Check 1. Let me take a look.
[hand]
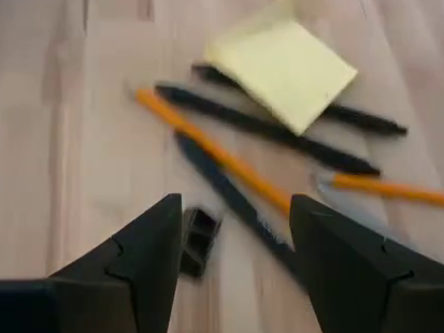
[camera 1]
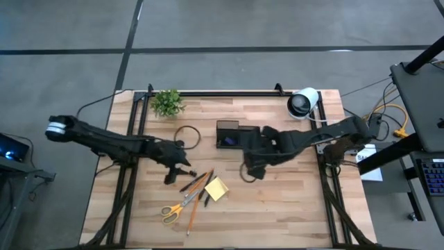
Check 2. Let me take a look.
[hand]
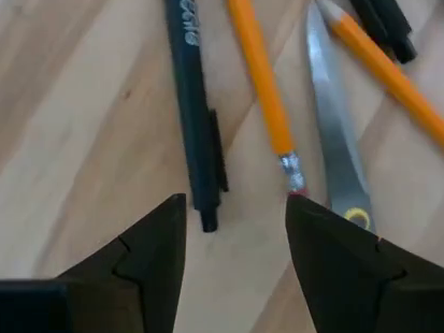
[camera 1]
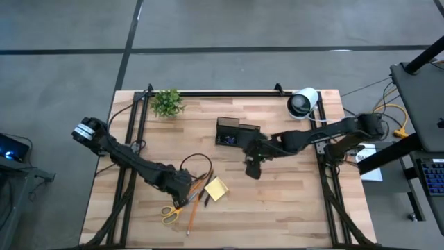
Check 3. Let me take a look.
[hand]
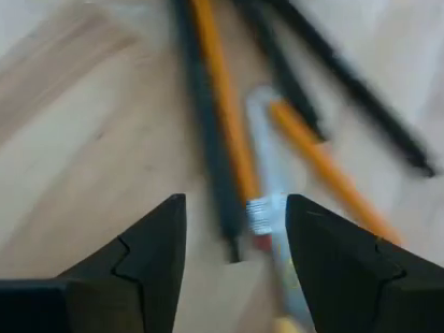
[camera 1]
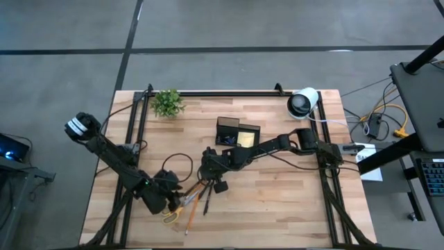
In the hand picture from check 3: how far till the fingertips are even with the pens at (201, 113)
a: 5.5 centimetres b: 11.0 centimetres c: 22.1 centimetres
a
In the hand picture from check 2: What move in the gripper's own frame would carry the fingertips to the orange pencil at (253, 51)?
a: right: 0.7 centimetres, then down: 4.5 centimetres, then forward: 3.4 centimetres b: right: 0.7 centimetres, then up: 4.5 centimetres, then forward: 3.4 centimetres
b
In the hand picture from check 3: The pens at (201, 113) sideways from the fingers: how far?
left: 1.2 centimetres
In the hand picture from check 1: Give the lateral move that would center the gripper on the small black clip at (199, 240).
left: 1.4 centimetres
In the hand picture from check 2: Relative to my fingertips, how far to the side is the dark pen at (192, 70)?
left: 1.5 centimetres
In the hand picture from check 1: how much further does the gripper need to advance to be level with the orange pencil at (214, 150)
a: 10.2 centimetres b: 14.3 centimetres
a
